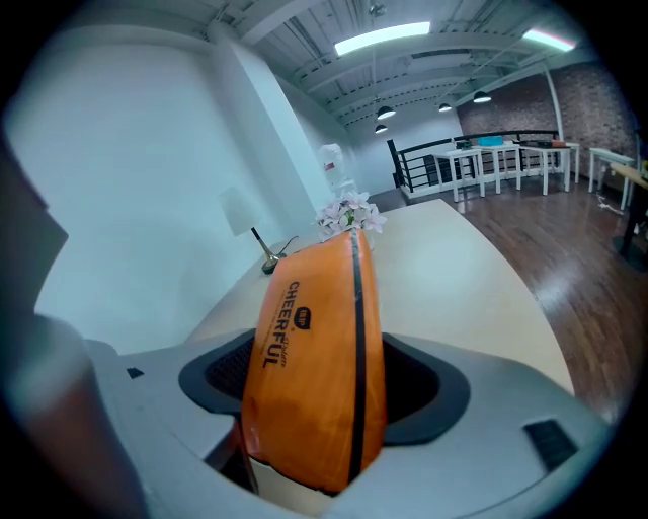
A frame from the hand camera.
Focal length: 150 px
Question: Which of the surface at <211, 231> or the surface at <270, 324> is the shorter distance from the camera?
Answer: The surface at <270, 324>.

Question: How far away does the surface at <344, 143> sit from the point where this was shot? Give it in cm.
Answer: 408.7 centimeters.

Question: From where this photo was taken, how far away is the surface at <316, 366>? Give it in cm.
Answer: 7.7 centimeters.

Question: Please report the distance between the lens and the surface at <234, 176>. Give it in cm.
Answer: 82.8 centimeters.

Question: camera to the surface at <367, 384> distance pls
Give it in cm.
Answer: 6.4 centimeters.

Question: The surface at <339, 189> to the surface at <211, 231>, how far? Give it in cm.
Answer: 133.4 centimeters.

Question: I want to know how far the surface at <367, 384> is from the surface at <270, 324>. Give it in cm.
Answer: 7.1 centimeters.

